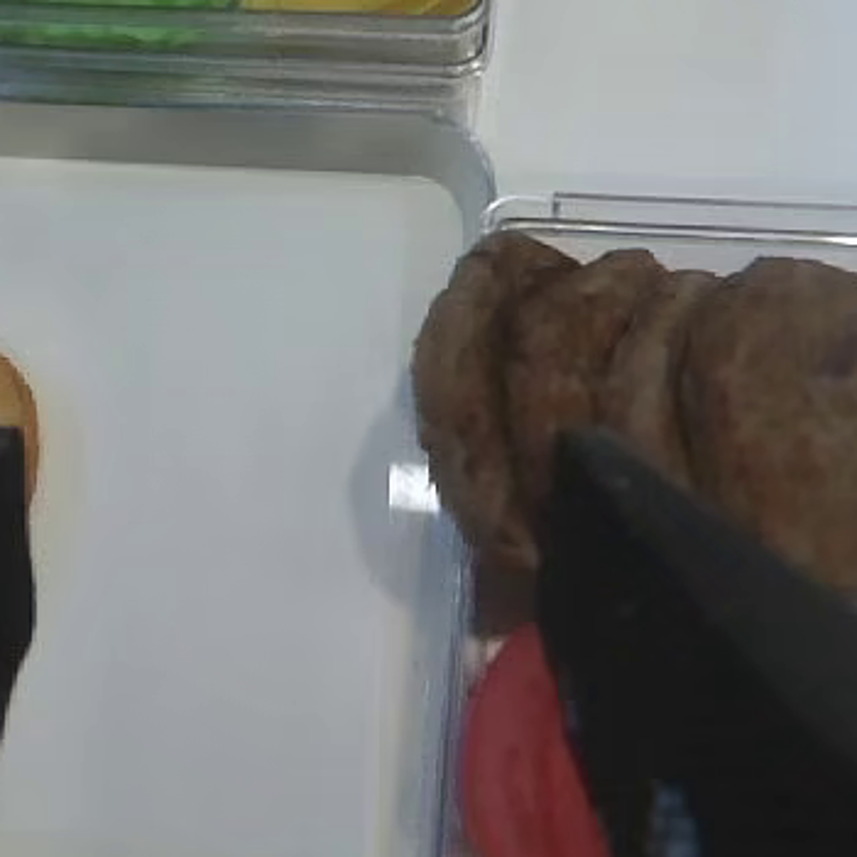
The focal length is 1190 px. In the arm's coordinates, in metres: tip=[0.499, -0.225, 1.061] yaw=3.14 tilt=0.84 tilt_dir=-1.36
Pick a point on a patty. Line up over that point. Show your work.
Patty: at (461, 407)
Where the gripper would land: (460, 698)
Offset right in the image ≈ 0.007 m
Offset up in the image ≈ 0.064 m
Image right, in the arm's axes = (cos(yaw), sin(yaw)) = (cos(3.14), sin(3.14)) = (-1.000, 0.002)
Image up, in the arm's axes = (-sin(yaw), cos(yaw)) = (-0.002, -1.000)
Move = offset right * image right + offset up * image up = 0.007 * (-1.000, 0.002) + 0.064 * (-0.002, -1.000) = (-0.007, -0.064) m
Target = tip + move = (0.499, -0.225) + (-0.007, -0.064) = (0.492, -0.289) m
Distance to move = sqrt((-0.007)^2 + (-0.064)^2) = 0.064 m
Lined up to begin with (within 0.02 m)? 0.064 >= 0.02, so no
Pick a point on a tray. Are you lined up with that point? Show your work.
Tray: at (204, 282)
Where the gripper would land: (460, 698)
Offset right in the image ≈ -0.080 m
Offset up in the image ≈ 0.136 m
Image right, in the arm's axes = (cos(yaw), sin(yaw)) = (cos(3.14), sin(3.14)) = (-1.000, 0.002)
Image up, in the arm's axes = (-sin(yaw), cos(yaw)) = (-0.002, -1.000)
Move = offset right * image right + offset up * image up = -0.080 * (-1.000, 0.002) + 0.136 * (-0.002, -1.000) = (0.080, -0.136) m
Target = tip + move = (0.499, -0.225) + (0.080, -0.136) = (0.579, -0.361) m
Distance to move = sqrt(0.080^2 + (-0.136)^2) = 0.158 m
Lined up (within 0.02 m)? 0.158 >= 0.02, so no
